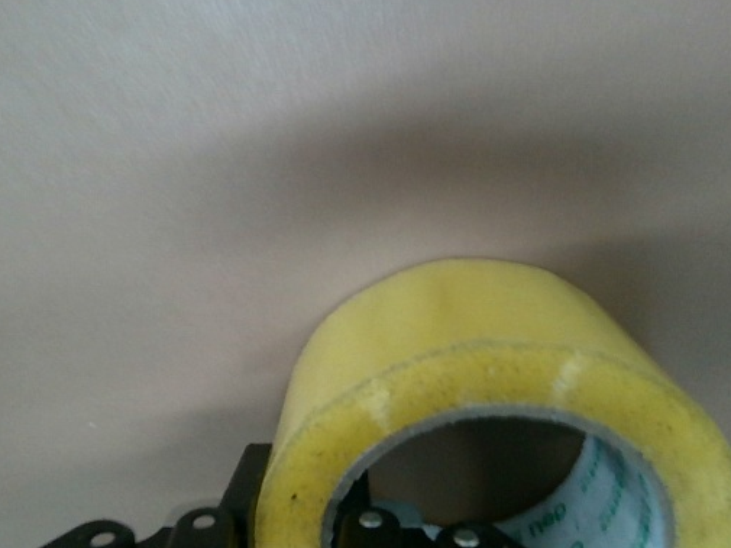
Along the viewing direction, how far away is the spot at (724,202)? 14.6 centimeters.
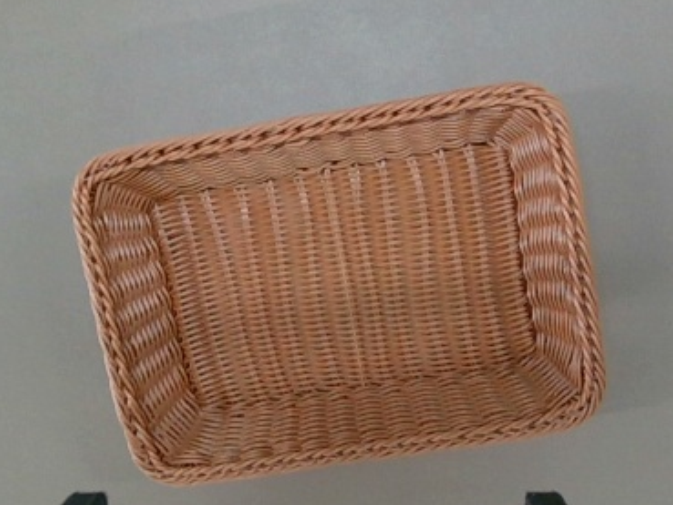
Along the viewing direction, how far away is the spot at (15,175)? 55.3 centimeters.
